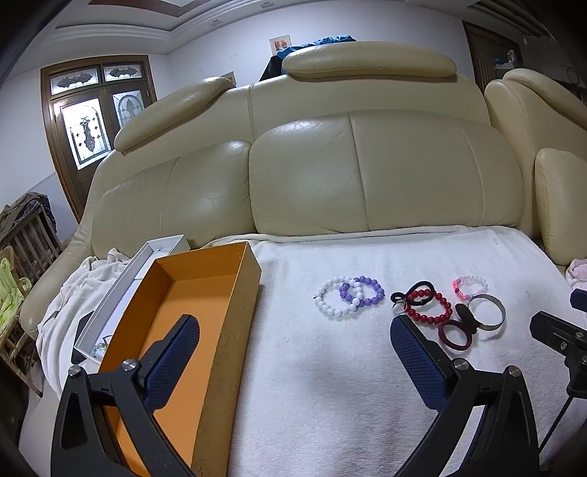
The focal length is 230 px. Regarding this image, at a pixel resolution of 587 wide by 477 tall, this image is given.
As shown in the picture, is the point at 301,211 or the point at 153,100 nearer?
the point at 301,211

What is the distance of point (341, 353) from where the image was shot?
225 mm

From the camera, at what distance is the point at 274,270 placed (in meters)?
0.372

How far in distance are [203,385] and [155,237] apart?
444 mm

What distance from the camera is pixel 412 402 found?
159mm

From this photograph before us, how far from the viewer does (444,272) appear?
28.4 centimetres

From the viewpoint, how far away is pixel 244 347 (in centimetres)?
24.9

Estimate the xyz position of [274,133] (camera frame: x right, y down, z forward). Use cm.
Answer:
(-4.3, -27.9, 47.9)

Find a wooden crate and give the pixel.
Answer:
[26,235]

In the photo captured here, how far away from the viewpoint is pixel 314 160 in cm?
42.0

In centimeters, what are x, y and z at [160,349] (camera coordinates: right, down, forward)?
(-5.5, 4.0, 7.5)

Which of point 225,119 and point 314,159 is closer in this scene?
point 314,159

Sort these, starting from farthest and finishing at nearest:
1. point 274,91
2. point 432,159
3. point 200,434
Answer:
point 274,91, point 432,159, point 200,434

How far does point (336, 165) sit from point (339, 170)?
1.2cm

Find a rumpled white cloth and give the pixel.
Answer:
[62,305]

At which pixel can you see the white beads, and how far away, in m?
[332, 303], 0.287 m

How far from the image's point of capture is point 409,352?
8.4cm

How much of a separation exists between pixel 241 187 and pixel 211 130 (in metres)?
0.253

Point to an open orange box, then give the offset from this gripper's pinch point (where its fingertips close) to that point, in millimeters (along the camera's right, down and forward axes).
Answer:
(199, 306), offset (-146, 51, 194)

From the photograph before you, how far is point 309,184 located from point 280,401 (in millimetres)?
369

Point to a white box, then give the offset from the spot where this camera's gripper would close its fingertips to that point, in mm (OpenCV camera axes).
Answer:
[121,290], offset (-386, 53, 264)

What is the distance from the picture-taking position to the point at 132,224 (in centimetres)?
54.4
